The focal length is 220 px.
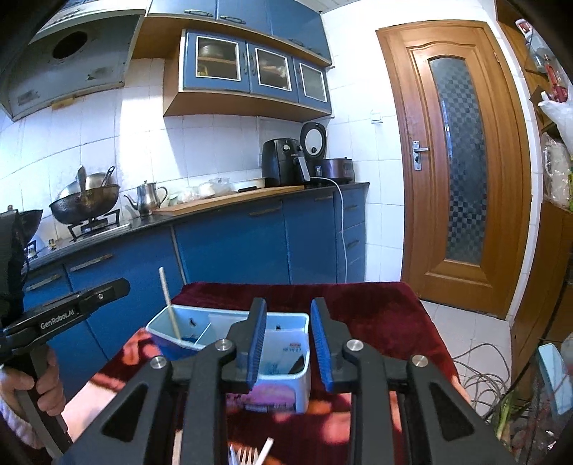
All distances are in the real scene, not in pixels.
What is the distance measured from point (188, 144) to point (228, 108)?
0.303 metres

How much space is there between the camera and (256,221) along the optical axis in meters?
0.831

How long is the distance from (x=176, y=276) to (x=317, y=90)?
4.698 ft

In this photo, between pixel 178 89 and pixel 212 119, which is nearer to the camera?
pixel 178 89

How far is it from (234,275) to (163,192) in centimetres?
56.8

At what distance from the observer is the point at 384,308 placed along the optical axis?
386 millimetres

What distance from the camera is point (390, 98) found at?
104.1 cm

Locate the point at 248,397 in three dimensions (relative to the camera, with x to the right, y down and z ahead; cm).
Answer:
(-4.3, 16.4, 19.9)

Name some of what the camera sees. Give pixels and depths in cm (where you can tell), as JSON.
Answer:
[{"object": "fork", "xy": [245, 456]}, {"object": "divided box", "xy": [280, 350], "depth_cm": 24.2}, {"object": "dark red flowered cloth", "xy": [376, 307], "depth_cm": 39.2}, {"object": "pale chopstick", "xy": [168, 304], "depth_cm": 26.0}, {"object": "dark utensil", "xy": [297, 363], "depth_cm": 19.9}, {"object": "light stick", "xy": [263, 451]}]

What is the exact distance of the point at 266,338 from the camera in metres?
0.239

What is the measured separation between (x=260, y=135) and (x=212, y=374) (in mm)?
1515

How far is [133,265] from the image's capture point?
1.748ft

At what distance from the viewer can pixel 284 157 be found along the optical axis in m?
1.120

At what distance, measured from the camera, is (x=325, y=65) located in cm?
119.2

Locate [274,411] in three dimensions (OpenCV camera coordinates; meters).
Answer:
(-0.015, 0.195, 0.209)

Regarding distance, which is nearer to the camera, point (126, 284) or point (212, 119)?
point (126, 284)

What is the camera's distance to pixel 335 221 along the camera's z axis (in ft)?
3.948

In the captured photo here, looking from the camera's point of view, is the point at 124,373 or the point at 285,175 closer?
the point at 124,373
